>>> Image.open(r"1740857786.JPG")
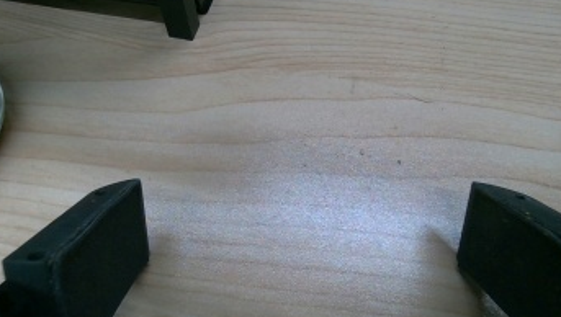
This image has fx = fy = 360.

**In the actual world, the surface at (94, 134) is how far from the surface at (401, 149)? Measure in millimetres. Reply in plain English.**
Roughly 141 millimetres in a straight line.

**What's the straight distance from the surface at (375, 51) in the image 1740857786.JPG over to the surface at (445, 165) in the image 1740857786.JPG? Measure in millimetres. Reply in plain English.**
Estimated: 70 millimetres.

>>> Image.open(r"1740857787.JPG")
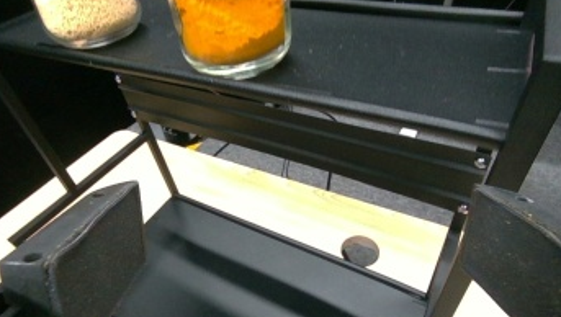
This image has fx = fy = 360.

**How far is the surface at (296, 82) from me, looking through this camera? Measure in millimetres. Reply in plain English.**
It's about 175 millimetres away.

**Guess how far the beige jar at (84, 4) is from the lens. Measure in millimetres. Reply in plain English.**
Depth: 222 millimetres.

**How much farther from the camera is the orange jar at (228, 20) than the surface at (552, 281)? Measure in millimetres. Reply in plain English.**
It's 95 millimetres deeper.

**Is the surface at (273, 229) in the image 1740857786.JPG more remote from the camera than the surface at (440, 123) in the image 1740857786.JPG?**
No.

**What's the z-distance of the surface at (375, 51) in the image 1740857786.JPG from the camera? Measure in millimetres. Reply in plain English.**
I'd estimate 187 millimetres.

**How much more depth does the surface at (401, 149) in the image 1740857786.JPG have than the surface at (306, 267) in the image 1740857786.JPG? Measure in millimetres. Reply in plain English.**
The surface at (401, 149) in the image 1740857786.JPG sits 25 millimetres further back.

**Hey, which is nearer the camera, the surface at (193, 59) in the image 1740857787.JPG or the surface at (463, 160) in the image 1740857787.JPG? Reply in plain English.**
The surface at (193, 59) in the image 1740857787.JPG is closer to the camera.

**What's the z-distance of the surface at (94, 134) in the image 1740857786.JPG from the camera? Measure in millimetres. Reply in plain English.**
About 163 millimetres.

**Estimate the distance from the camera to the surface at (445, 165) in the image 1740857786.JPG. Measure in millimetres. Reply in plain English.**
156 millimetres, roughly.

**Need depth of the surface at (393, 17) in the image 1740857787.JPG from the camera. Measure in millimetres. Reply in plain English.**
230 millimetres.

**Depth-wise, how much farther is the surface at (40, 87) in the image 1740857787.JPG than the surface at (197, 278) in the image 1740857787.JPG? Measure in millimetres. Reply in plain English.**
Looks like 795 millimetres.

